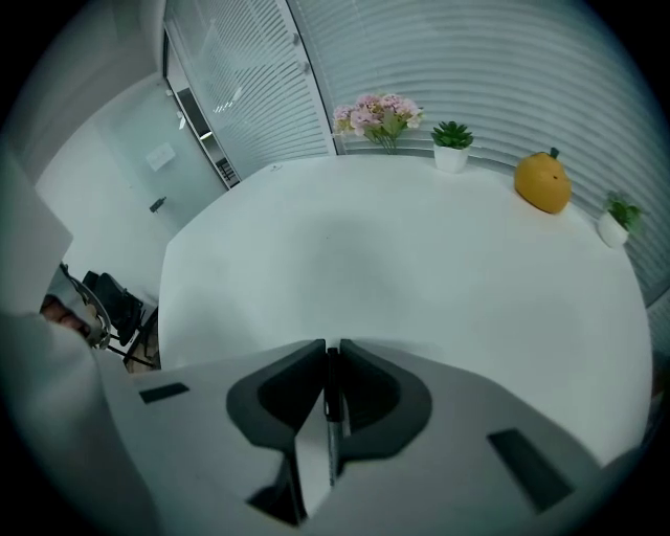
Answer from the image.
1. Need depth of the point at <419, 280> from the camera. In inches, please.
5.1 in
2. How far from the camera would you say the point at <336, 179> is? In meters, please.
0.308 m
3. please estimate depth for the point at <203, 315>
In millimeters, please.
173 mm
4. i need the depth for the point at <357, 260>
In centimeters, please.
16.3 cm
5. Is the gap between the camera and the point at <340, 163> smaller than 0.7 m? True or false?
True
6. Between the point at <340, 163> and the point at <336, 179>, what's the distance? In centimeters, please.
10.3 cm
